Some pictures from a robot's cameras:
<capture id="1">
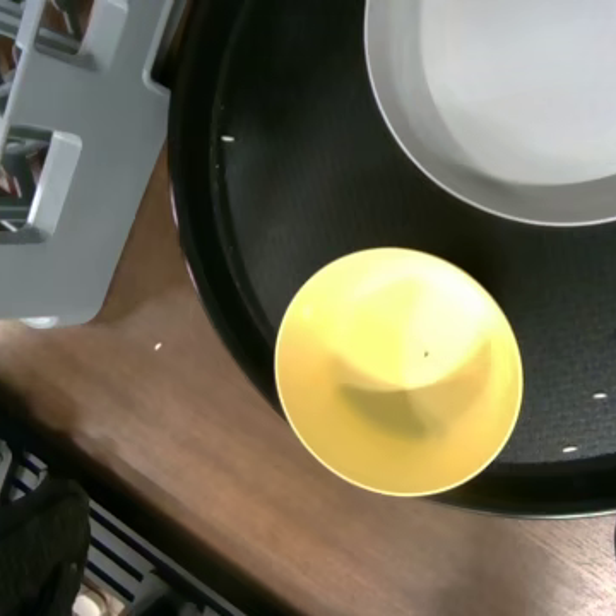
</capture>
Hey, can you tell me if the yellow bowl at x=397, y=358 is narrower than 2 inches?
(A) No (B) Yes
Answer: A
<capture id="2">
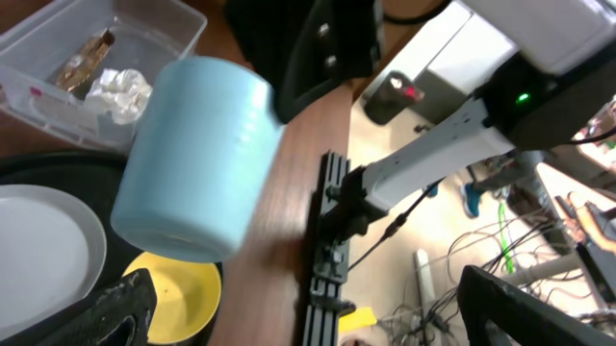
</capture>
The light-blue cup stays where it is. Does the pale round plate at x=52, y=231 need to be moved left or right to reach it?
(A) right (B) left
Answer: A
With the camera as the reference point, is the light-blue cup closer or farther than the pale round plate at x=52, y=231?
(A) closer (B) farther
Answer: A
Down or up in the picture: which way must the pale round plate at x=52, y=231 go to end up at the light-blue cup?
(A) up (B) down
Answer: A
